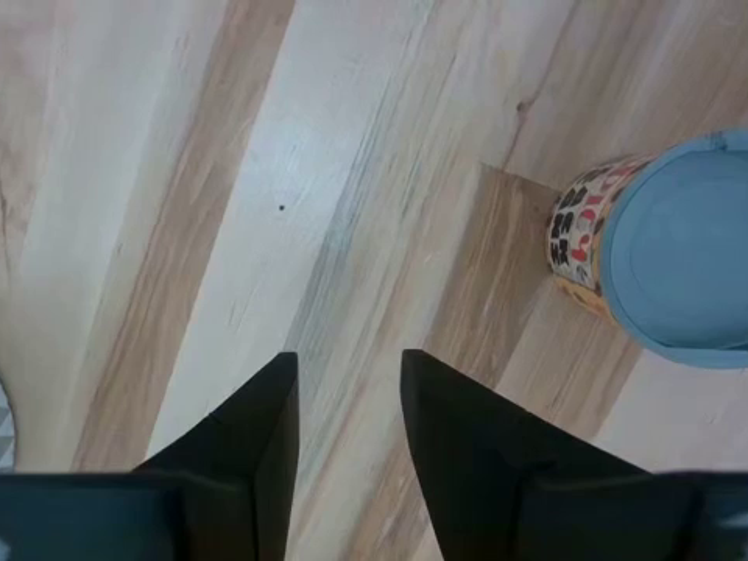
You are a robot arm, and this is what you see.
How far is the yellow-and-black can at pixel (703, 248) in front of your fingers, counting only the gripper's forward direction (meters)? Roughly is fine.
0.04 m
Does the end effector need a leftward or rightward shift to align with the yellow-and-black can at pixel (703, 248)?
right
